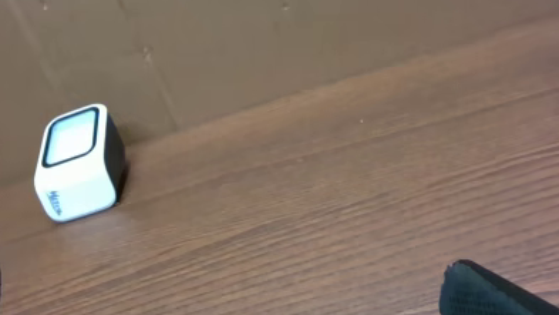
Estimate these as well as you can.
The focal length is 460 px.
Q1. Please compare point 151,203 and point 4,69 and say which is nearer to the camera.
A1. Point 151,203

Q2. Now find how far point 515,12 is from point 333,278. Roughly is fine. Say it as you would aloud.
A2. Forty-five centimetres

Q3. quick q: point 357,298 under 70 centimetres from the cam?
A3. Yep

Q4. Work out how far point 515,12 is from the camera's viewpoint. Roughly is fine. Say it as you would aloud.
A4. Sixty-one centimetres

